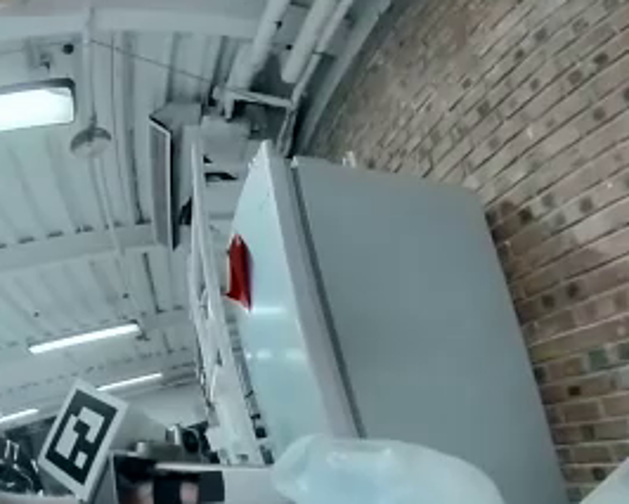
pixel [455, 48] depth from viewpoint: 43.1 inches
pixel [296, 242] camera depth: 25.0 inches
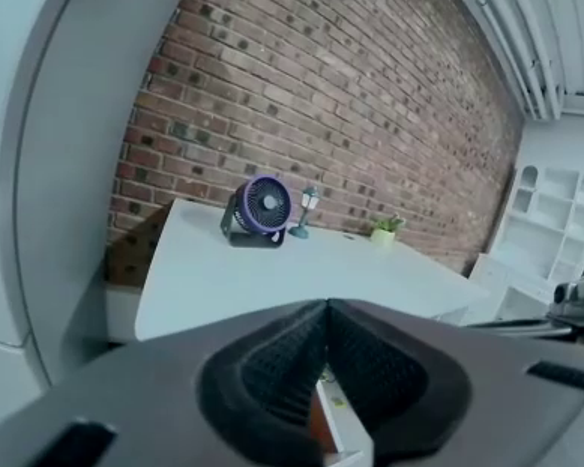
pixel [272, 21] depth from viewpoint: 23.3 inches
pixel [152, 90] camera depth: 22.7 inches
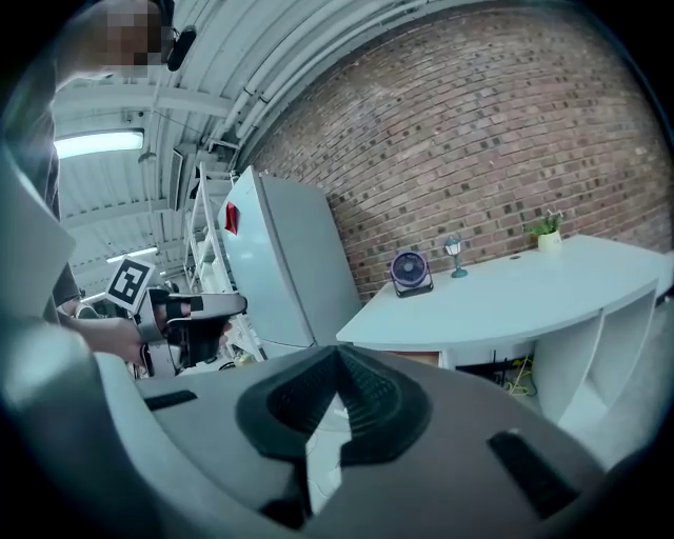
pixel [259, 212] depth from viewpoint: 23.7 inches
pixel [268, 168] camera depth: 54.4 inches
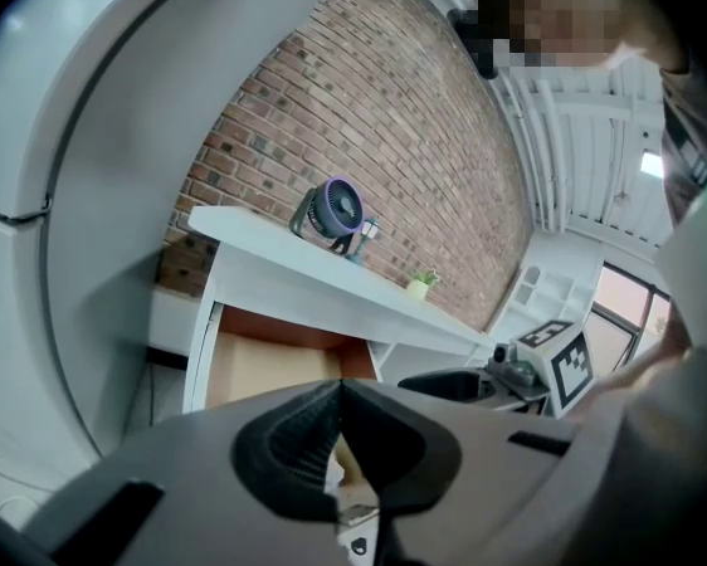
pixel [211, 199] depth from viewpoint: 20.1 inches
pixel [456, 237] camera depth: 48.6 inches
